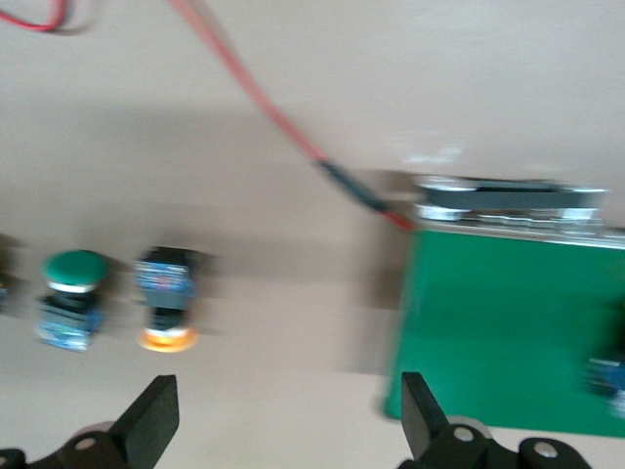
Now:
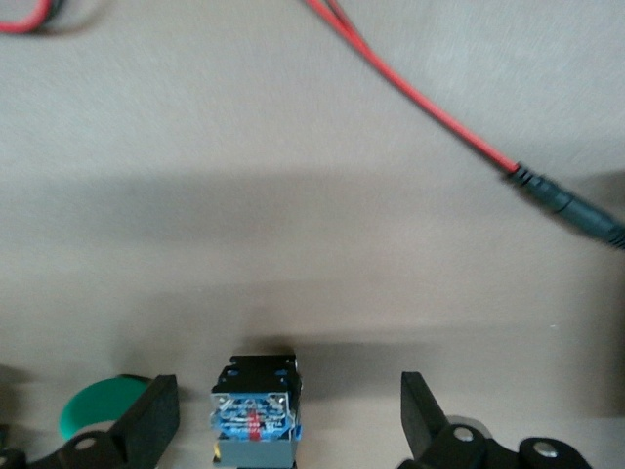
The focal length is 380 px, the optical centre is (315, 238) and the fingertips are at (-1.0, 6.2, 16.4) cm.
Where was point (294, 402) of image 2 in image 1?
[191, 274]
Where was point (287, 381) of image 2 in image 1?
[189, 262]
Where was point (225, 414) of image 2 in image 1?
[145, 274]
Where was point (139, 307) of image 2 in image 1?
[97, 207]
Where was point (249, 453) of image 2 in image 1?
[157, 298]
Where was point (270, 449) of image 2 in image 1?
[172, 298]
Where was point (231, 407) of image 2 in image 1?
[150, 270]
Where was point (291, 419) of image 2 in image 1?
[189, 282]
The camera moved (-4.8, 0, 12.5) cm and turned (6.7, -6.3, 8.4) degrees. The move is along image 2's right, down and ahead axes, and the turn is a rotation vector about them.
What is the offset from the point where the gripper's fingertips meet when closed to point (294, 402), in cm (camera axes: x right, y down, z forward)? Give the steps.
In image 1: (191, 274)
Lens distortion: small
Corrected for the turn = (191, 274) rotated by (-6.7, 6.3, -8.4) degrees = (243, 332)
Shift in y = 332 − 402 = -70 px
Pixels from centre = 332 − 238 = 94 px
Depth = (focal length × move down − pixels from centre × move ahead) / shift = (380 × 0 − 94 × 12.5) / (-70) = (0 − 1175) / (-70) = -1175 / (-70) = 16.8 cm
Right of the camera = (x − centre x) × depth / focal length = (294 − 315) × 16.8 / 380 = -0.9 cm
Down from the camera = (y − centre y) × depth / focal length = (402 − 238) × 16.8 / 380 = 7.3 cm
From the fingertips = (right, down, depth) − fingertips = (-0.9, 7.3, 16.8) − (-1.0, 6.2, 16.4) = (0.1, 1.1, 0.4) cm
Between the fingers? maybe
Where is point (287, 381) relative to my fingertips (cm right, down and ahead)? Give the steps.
In image 1: (189, 262)
Lens distortion: small
Corrected for the turn = (189, 262) rotated by (-6.7, 6.3, -8.4) degrees = (240, 321)
Shift in y = 321 − 381 = -60 px
Pixels from centre = 321 − 238 = 83 px
Depth = (focal length × move down − pixels from centre × move ahead) / shift = (380 × 0 − 83 × 12.5) / (-60) = (0 − 1037.5) / (-60) = -1037.5 / (-60) = 17.3 cm
Right of the camera = (x − centre x) × depth / focal length = (287 − 315) × 17.3 / 380 = -1.3 cm
Down from the camera = (y − centre y) × depth / focal length = (381 − 238) × 17.3 / 380 = 6.5 cm
From the fingertips = (right, down, depth) − fingertips = (-1.3, 6.5, 17.3) − (-1.0, 6.2, 16.4) = (-0.3, 0.3, 0.9) cm
Between the fingers? maybe
